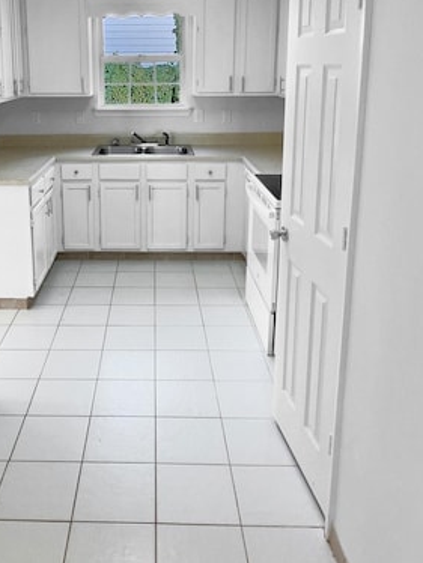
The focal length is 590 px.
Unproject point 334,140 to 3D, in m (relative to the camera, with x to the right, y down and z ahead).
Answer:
(0.41, -0.49, 2.01)

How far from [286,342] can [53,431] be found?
3.69 ft

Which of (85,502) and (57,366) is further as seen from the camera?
(57,366)

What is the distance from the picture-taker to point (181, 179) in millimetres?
4719

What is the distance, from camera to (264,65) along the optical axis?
15.5 ft

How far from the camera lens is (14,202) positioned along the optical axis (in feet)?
12.6

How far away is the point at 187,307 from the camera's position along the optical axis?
410cm

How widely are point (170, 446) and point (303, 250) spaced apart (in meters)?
1.04

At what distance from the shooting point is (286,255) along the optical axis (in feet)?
8.61

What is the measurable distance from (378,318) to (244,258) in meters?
3.31

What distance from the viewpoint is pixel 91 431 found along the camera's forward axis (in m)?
2.73

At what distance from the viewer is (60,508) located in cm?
228

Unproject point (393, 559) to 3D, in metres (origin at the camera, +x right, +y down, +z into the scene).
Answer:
(0.46, 0.71, 1.70)

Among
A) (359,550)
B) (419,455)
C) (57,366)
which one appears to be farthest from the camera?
(57,366)

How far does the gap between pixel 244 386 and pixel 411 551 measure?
163cm

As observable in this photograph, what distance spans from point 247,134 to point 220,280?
1.48m

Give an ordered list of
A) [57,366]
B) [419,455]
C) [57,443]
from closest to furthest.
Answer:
[419,455] → [57,443] → [57,366]

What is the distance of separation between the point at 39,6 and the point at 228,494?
12.9 ft

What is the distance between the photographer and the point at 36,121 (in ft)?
16.5

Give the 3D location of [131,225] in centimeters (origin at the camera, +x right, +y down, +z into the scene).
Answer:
(-68, -49, 482)

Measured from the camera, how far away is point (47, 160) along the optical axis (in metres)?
4.47

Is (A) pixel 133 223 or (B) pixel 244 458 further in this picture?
(A) pixel 133 223
